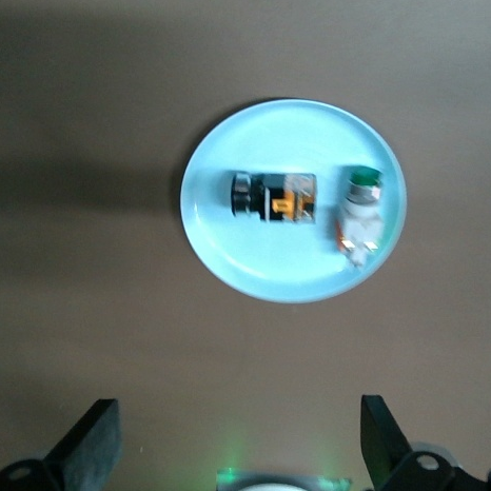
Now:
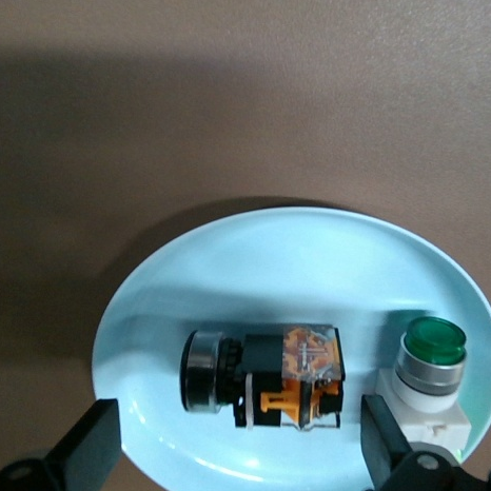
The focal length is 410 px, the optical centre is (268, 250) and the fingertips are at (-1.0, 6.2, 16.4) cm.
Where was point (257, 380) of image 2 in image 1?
[271, 192]
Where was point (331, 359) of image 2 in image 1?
[310, 187]
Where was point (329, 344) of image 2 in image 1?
[310, 181]
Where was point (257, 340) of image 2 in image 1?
[270, 175]
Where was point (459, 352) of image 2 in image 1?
[377, 181]
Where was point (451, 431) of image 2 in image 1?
[374, 226]
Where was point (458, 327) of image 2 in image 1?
[380, 171]
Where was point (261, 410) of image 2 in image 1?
[274, 211]
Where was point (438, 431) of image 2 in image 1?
[367, 226]
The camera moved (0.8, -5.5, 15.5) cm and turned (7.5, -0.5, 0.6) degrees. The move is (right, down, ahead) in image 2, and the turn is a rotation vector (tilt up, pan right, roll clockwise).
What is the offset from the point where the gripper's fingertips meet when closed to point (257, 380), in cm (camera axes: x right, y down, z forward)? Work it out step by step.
Same point in image 1: (271, 192)
Lens distortion: small
Corrected for the turn = (271, 192) rotated by (-7.5, 0.5, -0.6) degrees = (274, 246)
Disparity in y = 246 − 380 = -134 px
Pixels from centre = 246 − 250 = -4 px
Depth = (focal length × move down − pixels from centre × move ahead) / disparity = (410 × (-5.5) − (-4) × 15.5) / (-134) = (-2255 − (-62)) / (-134) = -2193 / (-134) = 16.4 cm
Right of the camera = (x − centre x) × depth / focal length = (257 − 268) × 16.4 / 410 = -0.4 cm
Down from the camera = (y − centre y) × depth / focal length = (380 − 250) × 16.4 / 410 = 5.2 cm
From the fingertips = (right, down, depth) − fingertips = (-0.4, 5.2, 16.4) − (-1.0, 6.2, 16.4) = (0.6, -1.0, 0.0) cm
If I closed now, would that point be between the fingertips? maybe
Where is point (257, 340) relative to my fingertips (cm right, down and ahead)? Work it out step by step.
Same point in image 1: (270, 175)
Lens distortion: small
Corrected for the turn = (270, 175) rotated by (-7.5, 0.5, -0.6) degrees = (273, 229)
Disparity in y = 229 − 340 = -111 px
Pixels from centre = 229 − 250 = -21 px
Depth = (focal length × move down − pixels from centre × move ahead) / disparity = (410 × (-5.5) − (-21) × 15.5) / (-111) = (-2255 − (-325.5)) / (-111) = -1929.5 / (-111) = 17.4 cm
Right of the camera = (x − centre x) × depth / focal length = (257 − 268) × 17.4 / 410 = -0.5 cm
Down from the camera = (y − centre y) × depth / focal length = (340 − 250) × 17.4 / 410 = 3.8 cm
From the fingertips = (right, down, depth) − fingertips = (-0.5, 3.8, 17.4) − (-1.0, 6.2, 16.4) = (0.5, -2.4, 1.0) cm
If I closed now, would that point be between the fingertips? no
